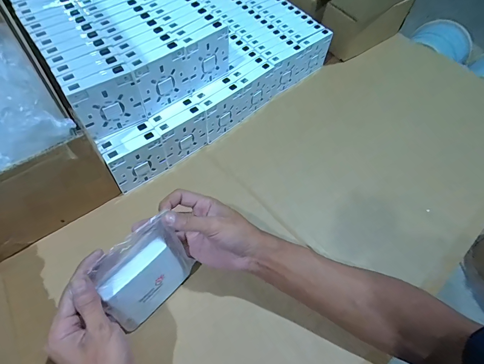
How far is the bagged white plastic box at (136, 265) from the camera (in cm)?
35.0
